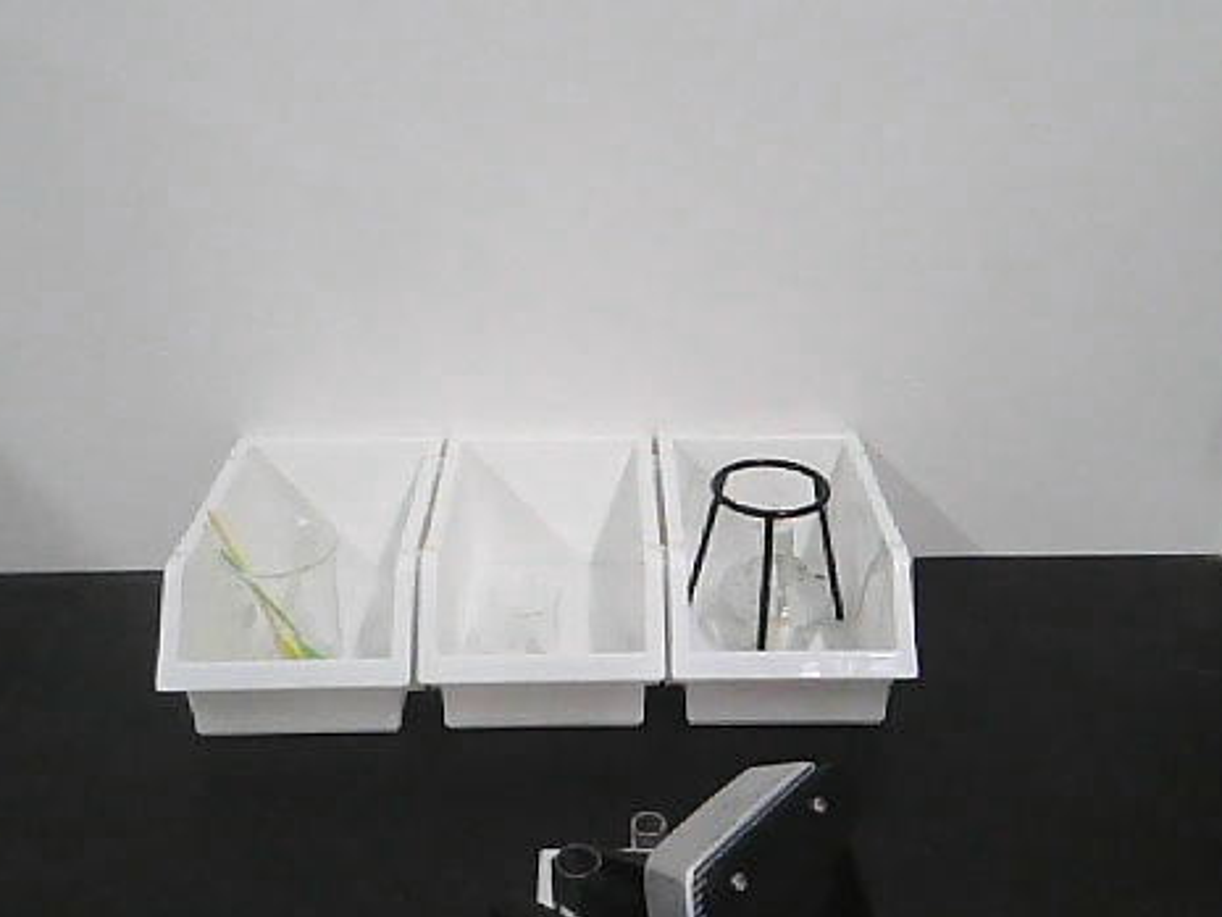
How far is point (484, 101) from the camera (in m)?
0.883
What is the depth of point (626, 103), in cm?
88.9
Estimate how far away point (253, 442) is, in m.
0.972
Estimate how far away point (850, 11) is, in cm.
86.8
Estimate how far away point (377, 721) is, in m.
0.833
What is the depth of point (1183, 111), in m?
0.907
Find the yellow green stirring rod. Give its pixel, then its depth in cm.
(295, 645), 89.9 cm
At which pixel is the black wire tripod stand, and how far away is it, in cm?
(718, 484), 98.8 cm
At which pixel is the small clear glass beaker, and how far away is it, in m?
(524, 631), 0.922 m
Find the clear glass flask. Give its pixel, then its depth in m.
(800, 608), 0.917 m
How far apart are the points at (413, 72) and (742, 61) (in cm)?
22.3
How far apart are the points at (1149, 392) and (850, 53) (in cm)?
35.7
